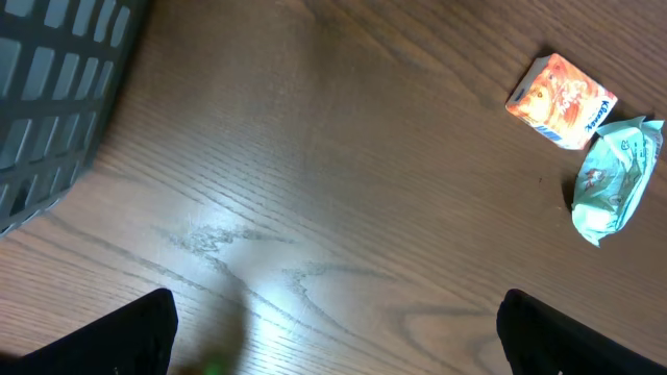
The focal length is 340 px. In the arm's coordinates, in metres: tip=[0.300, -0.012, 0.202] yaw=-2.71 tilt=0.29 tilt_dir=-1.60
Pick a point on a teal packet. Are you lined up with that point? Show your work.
Teal packet: at (619, 163)
Spot straight below the gripper: (303, 181)
Error right in the image: about 0.285 m
Error up in the image: about 0.017 m
Image right, in the arm's axes = (cos(yaw), sin(yaw)) = (cos(-2.71), sin(-2.71)) = (-0.908, -0.418)
Image up, in the arm's axes = (-sin(yaw), cos(yaw)) = (0.418, -0.908)
Move = error right * image right + error up * image up = 0.285 * (-0.908, -0.418) + 0.017 * (0.418, -0.908) = (-0.252, -0.135) m
Target = tip + move = (0.300, -0.012) + (-0.252, -0.135) = (0.048, -0.147) m
Distance to move = sqrt((-0.252)^2 + (-0.135)^2) = 0.286 m
Lined up (within 0.02 m)? 0.286 >= 0.02, so no
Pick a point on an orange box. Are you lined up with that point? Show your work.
Orange box: at (561, 102)
Spot straight below the gripper: (303, 181)
Error right in the image: about 0.213 m
Error up in the image: about 0.069 m
Image right, in the arm's axes = (cos(yaw), sin(yaw)) = (cos(-2.71), sin(-2.71)) = (-0.908, -0.418)
Image up, in the arm's axes = (-sin(yaw), cos(yaw)) = (0.418, -0.908)
Move = error right * image right + error up * image up = 0.213 * (-0.908, -0.418) + 0.069 * (0.418, -0.908) = (-0.165, -0.152) m
Target = tip + move = (0.300, -0.012) + (-0.165, -0.152) = (0.135, -0.164) m
Distance to move = sqrt((-0.165)^2 + (-0.152)^2) = 0.224 m
Lined up (within 0.02 m)? 0.224 >= 0.02, so no
